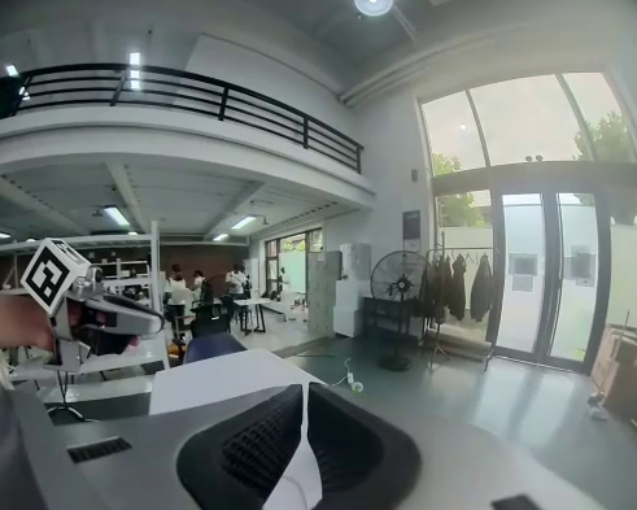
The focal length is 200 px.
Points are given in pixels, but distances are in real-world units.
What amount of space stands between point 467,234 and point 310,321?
3.55 m

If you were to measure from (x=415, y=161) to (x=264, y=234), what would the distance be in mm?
4193

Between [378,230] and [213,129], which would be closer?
[213,129]

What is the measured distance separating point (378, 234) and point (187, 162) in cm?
318.3

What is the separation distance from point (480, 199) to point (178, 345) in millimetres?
4681

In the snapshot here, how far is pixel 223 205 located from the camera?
3.90m

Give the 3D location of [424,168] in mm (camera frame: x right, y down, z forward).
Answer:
(1782, -1504, 3043)

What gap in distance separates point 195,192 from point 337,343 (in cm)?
369.3

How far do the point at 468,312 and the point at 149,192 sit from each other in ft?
17.85

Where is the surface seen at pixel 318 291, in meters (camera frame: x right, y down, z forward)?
(0.004, 0.782, 4.152)

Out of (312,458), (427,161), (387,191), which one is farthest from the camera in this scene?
(387,191)

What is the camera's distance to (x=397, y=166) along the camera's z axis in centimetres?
341.1

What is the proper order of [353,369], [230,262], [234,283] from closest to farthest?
1. [353,369]
2. [234,283]
3. [230,262]

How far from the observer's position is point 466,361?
2.15 m

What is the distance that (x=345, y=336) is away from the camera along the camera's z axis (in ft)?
11.69

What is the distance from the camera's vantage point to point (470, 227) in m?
2.70

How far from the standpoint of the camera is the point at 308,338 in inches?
149.07

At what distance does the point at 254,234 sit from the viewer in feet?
18.37

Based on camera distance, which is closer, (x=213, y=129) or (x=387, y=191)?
(x=213, y=129)

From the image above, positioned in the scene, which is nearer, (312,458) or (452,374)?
(312,458)

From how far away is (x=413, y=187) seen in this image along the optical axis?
10.457 ft

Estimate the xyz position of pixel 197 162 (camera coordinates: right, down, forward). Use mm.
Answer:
(-1272, -1040, 1845)

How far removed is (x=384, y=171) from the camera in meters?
3.60
